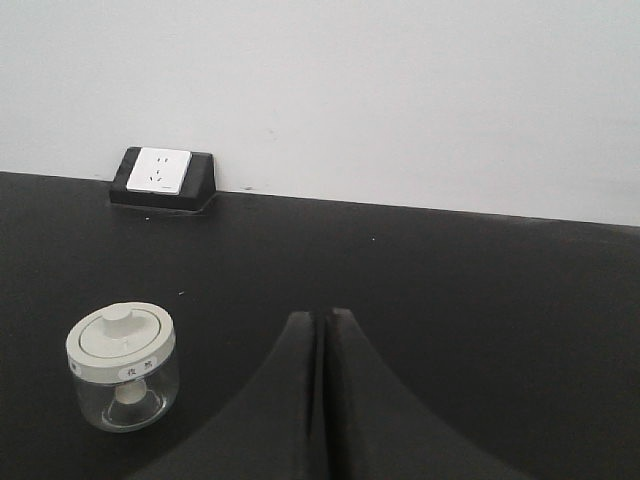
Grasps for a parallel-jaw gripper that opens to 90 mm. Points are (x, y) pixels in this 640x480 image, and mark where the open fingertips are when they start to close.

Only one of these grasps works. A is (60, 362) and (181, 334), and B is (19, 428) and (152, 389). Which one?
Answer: A

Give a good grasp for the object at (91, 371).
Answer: [[60, 359], [180, 329]]

